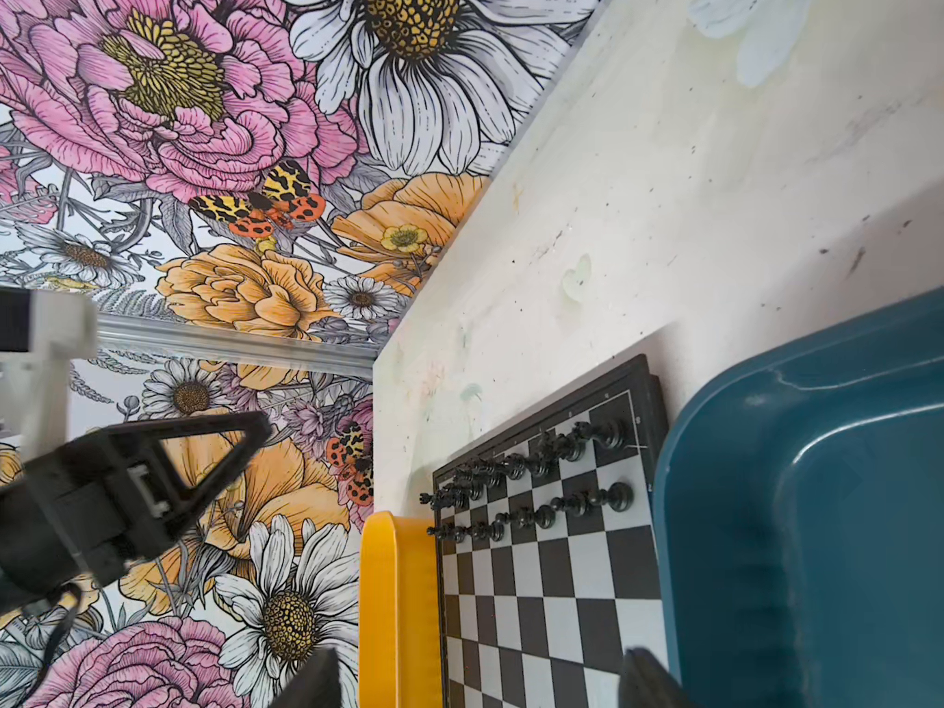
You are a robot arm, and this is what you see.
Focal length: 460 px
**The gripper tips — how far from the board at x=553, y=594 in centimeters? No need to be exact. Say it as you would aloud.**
Twenty-four centimetres.

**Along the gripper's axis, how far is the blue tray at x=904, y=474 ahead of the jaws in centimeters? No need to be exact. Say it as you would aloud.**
Eight centimetres.

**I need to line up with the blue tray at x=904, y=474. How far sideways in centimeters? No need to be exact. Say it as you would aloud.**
Sixteen centimetres to the right.

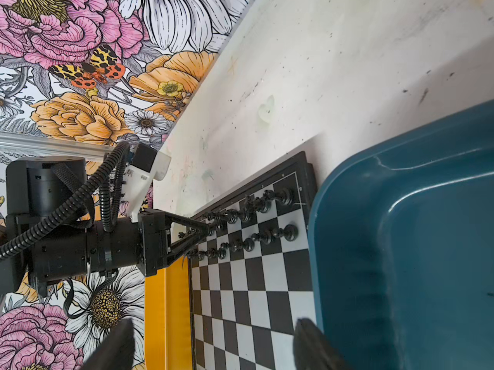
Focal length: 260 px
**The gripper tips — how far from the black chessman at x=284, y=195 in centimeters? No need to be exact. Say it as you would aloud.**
Nineteen centimetres.

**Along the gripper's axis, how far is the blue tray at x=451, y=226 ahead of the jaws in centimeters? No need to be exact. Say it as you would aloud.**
Seven centimetres.

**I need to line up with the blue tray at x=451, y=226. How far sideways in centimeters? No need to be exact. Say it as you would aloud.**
Fifteen centimetres to the right.

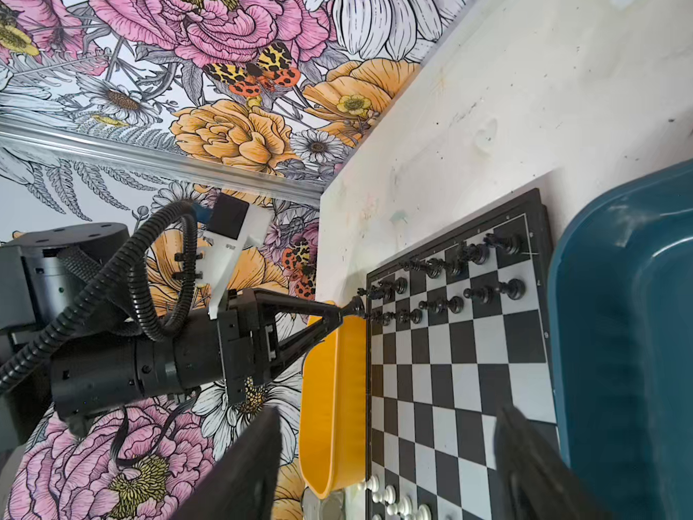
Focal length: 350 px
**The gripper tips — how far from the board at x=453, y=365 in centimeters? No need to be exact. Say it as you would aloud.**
Twenty-six centimetres.

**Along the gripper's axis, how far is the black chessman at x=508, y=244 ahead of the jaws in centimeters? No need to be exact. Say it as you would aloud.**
Eighteen centimetres.

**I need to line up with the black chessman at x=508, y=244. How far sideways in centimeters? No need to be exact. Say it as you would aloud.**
Ten centimetres to the right.

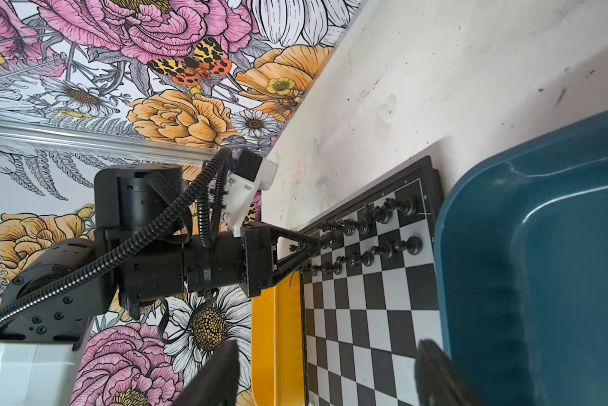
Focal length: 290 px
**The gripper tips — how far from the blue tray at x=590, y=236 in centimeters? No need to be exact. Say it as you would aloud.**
Seventeen centimetres.

